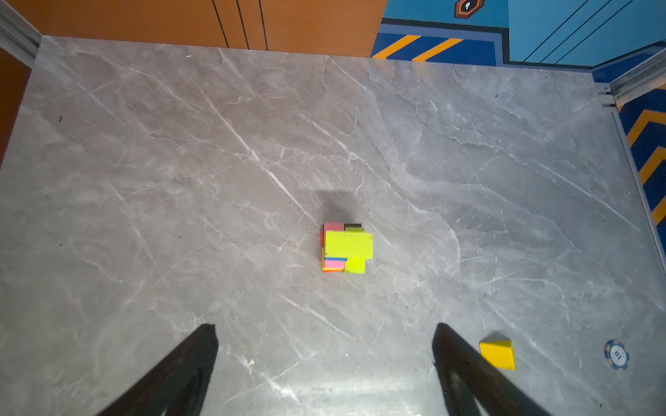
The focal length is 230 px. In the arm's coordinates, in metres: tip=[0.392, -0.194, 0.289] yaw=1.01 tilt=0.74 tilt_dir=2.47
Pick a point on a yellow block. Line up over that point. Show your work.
Yellow block: at (345, 244)
Where the gripper would land: (304, 291)
Offset right in the image: about 0.048 m
Offset up in the image: about 0.056 m
Image right, in the arm's axes = (cos(yaw), sin(yaw)) = (cos(1.01), sin(1.01)) = (0.532, 0.847)
Image up, in the arm's axes = (-sin(yaw), cos(yaw)) = (-0.847, 0.532)
Move = offset right * image right + offset up * image up = 0.048 * (0.532, 0.847) + 0.056 * (-0.847, 0.532) = (-0.022, 0.070) m
Goal = tip + move = (0.392, -0.194) + (-0.022, 0.070) = (0.370, -0.124) m
Length of the move = sqrt((-0.022)^2 + 0.070^2) = 0.073 m
Lined up before the move (within 0.02 m)? 0.073 >= 0.02, so no
